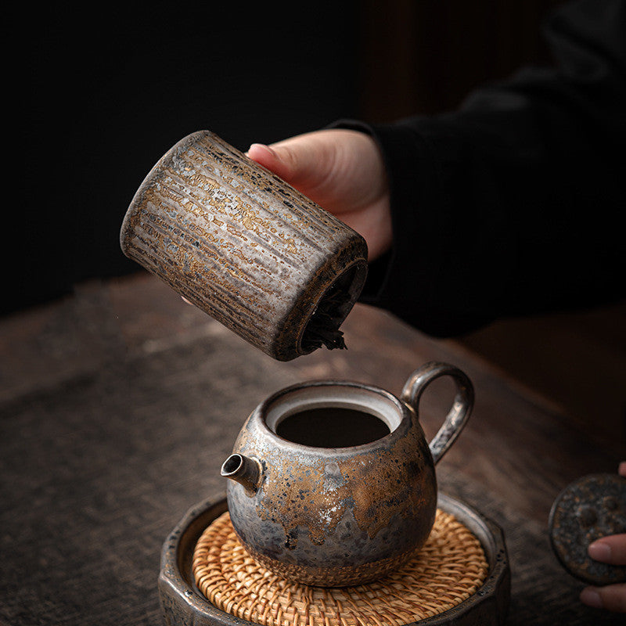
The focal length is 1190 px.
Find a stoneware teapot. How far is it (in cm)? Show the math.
Location: (339, 477)
Edge pixels: (242, 543), (470, 388)
Span in the image = √((470 - 242)² + (543 - 388)²) = 276 px
Real span ≈ 12.1 cm
Depth = focal length · real span / span in the image = 1190 · 12.1 / 276 = 52.2 cm
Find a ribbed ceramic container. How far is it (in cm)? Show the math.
Location: (244, 246)
Edge pixels: (145, 178), (345, 316)
Span in the image = √((345 - 145)² + (316 - 178)²) = 243 px
Real span ≈ 10.6 cm
Depth = focal length · real span / span in the image = 1190 · 10.6 / 243 = 51.9 cm
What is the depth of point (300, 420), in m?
0.556
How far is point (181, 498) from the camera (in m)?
0.685
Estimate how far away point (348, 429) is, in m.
0.557
